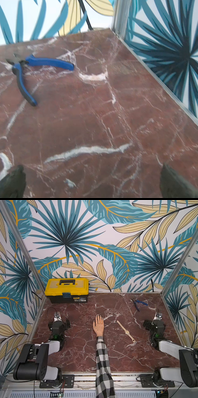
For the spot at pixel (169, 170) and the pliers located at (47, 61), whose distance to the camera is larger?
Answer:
the pliers located at (47, 61)
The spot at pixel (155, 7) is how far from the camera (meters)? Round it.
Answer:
about 0.34 meters
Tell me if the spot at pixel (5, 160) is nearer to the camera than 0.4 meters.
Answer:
yes
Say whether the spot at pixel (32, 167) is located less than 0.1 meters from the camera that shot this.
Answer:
no
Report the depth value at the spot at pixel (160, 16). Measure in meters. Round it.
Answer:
about 0.33 meters
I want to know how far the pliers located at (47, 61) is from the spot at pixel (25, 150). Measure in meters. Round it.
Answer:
about 0.18 meters
